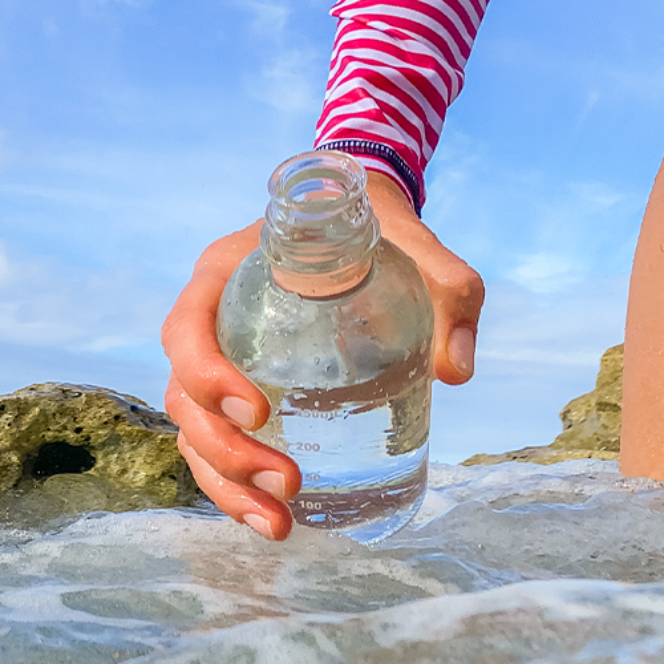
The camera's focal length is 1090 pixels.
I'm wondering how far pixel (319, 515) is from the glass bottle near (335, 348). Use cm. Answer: 6.3 centimetres.
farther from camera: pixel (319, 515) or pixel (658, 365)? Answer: Pixel (658, 365).
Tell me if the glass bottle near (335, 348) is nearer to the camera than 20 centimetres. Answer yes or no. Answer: No.
